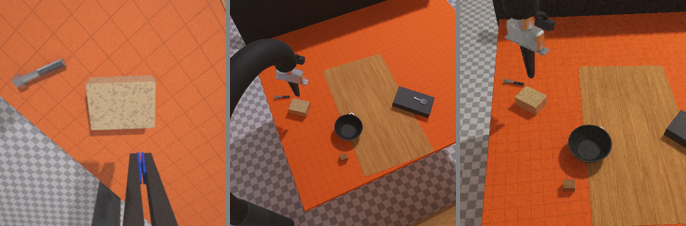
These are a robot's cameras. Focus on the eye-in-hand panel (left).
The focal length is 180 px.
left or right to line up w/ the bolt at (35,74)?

To reach the bolt at (35,74), the hand has to go left.

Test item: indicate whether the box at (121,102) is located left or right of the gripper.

The box at (121,102) lies to the gripper's left.

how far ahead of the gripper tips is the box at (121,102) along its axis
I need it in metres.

In the pointing direction, the distance still to close between the jaws and the box at (121,102) is 0.093 m.

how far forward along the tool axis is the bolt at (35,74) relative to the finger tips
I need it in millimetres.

Along where the gripper points, the separation between its tips and the bolt at (35,74) is 118 mm.

